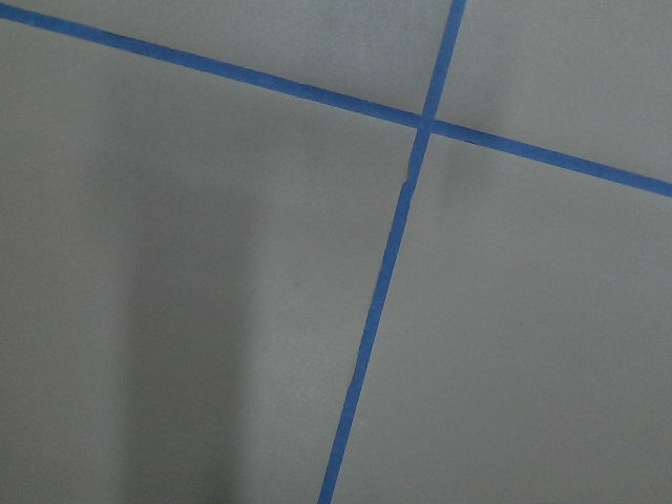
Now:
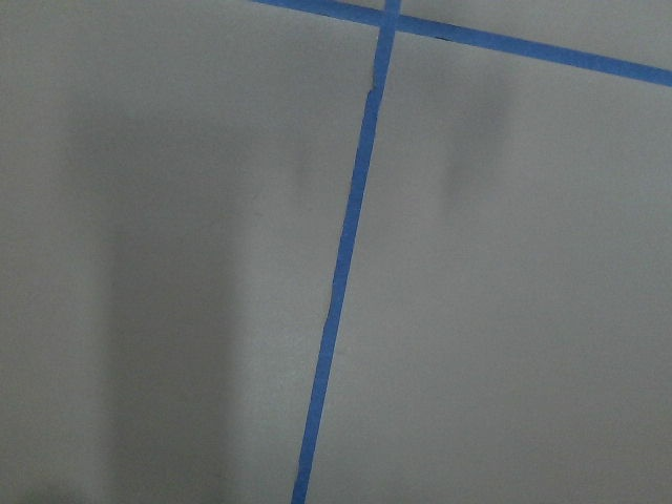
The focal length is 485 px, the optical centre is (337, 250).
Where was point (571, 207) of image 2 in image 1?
[577, 296]
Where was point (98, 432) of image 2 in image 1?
[128, 476]
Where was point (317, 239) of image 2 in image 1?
[347, 310]
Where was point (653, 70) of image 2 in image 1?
[653, 182]
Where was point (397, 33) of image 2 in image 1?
[432, 135]
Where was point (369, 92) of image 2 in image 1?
[403, 184]
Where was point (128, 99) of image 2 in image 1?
[189, 174]
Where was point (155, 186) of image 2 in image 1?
[206, 253]
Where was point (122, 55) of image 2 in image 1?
[188, 136]
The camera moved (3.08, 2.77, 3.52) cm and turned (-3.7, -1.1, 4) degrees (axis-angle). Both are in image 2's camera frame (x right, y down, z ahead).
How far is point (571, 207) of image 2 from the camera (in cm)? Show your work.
In image 1: (577, 296)
Lens distortion: small
With the camera's turn undone = (577, 296) rotated by (3.7, 1.1, -4) degrees = (590, 248)
Shift in y = 248 - 207 = 41 px
Pixels from centre = 248 - 250 = -2 px
Depth = (focal length * move down - pixels from centre * move ahead) / shift = (485 * 2.77 - (-2) * 3.52) / 41 = (1343.45 - (-7.04)) / 41 = 1350.49 / 41 = 32.9 cm
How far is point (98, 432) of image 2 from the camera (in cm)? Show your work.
In image 1: (128, 476)
Lens distortion: small
With the camera's turn undone = (128, 476) rotated by (3.7, 1.1, -4) degrees = (159, 450)
Shift in x = 159 - 98 = 61 px
Pixels from centre = 159 - 337 = -178 px
Depth = (focal length * move right - pixels from centre * move ahead) / shift = (485 * 3.08 - (-178) * 3.52) / 61 = (1493.8 - (-626.56)) / 61 = 2120.36 / 61 = 34.8 cm
